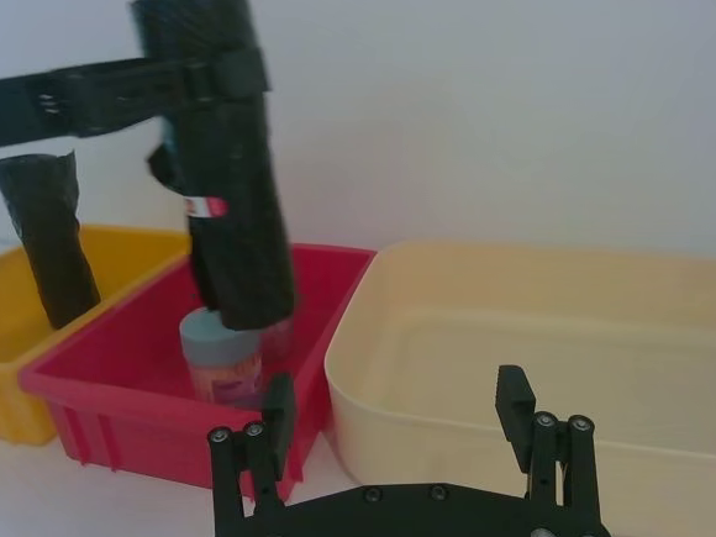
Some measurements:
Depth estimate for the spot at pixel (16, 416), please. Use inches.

12.8 inches

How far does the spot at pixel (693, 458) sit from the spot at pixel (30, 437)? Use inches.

15.7 inches

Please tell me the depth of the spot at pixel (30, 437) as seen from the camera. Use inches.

13.1 inches

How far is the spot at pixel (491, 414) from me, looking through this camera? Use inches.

14.4 inches

